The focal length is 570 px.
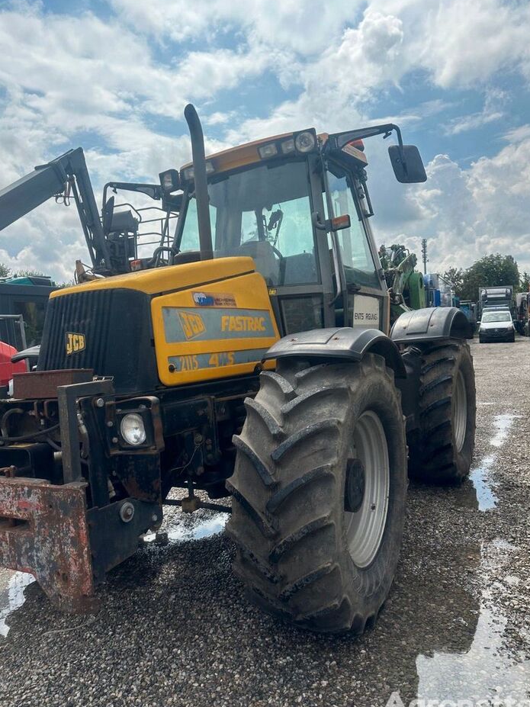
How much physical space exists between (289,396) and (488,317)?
26.3 metres

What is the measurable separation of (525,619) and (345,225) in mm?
2371

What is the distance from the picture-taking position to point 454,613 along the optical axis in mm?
2779

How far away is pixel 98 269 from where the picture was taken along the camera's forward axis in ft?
14.4

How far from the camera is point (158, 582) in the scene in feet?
11.0

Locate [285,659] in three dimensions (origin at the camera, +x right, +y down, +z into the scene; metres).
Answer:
(0.09, 1.35, 2.48)

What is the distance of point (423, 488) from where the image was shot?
4.85 metres

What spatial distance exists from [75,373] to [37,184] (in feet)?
22.9

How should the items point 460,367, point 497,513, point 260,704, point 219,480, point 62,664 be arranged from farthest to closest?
1. point 460,367
2. point 497,513
3. point 219,480
4. point 62,664
5. point 260,704

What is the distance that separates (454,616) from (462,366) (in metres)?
2.76

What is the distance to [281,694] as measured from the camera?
2257mm

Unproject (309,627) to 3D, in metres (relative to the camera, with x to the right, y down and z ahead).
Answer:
(0.19, 1.17, 2.40)

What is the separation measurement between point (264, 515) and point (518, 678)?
48.0 inches

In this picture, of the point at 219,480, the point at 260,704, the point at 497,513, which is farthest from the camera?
the point at 497,513

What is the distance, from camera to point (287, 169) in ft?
12.5

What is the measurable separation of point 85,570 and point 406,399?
305 centimetres

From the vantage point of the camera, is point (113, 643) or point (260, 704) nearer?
point (260, 704)

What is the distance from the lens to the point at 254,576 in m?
2.45

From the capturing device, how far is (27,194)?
849 centimetres

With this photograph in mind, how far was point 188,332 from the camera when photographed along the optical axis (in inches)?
118

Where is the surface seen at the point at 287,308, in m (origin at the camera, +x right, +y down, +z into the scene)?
(0.14, -0.29, 3.64)

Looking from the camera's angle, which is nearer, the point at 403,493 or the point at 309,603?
the point at 309,603

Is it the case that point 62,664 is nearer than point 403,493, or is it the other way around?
point 62,664
